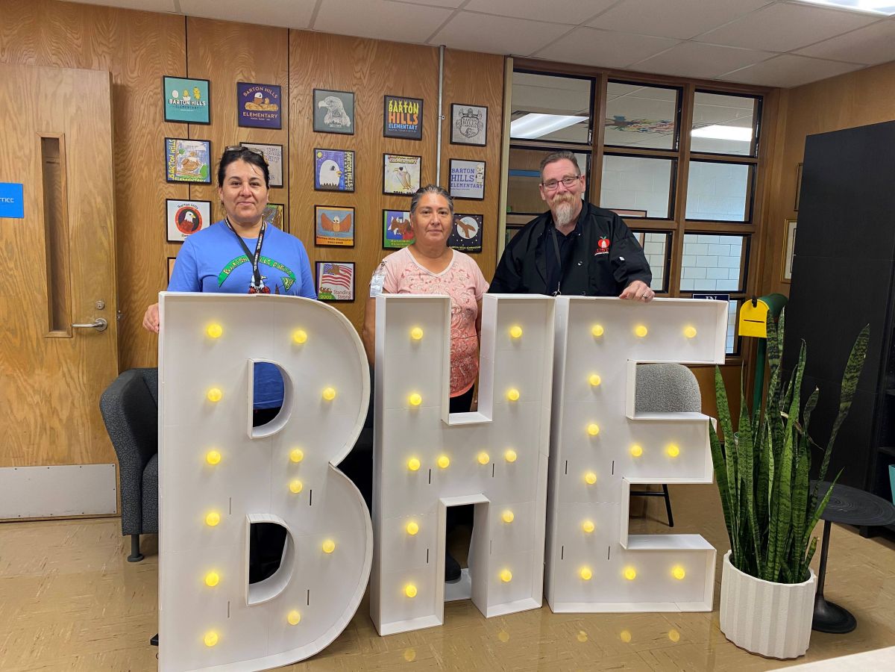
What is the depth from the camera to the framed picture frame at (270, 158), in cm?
381.2
